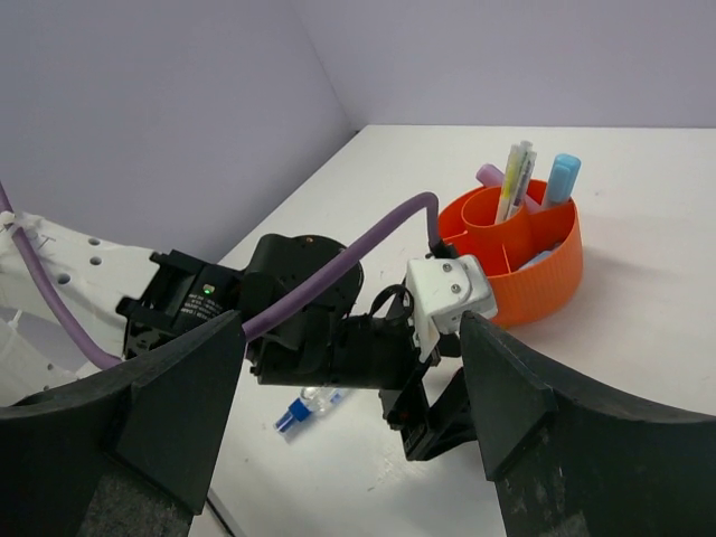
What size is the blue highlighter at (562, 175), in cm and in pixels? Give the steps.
Real span ≈ 5.0 cm
Opposite edges: (554, 205), (569, 155)
Span in pixels = √((569 - 554)² + (205 - 155)²) = 52 px
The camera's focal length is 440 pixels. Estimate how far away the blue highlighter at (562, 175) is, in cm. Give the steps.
Depth = focal length · real span / span in pixels = 440 · 5.0 / 52 = 42.3 cm
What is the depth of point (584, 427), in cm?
6.3
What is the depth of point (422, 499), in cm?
37.7
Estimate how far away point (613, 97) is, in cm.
60.6
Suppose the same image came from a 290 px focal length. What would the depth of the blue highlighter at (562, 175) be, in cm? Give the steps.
Depth = focal length · real span / span in pixels = 290 · 5.0 / 52 = 27.9 cm
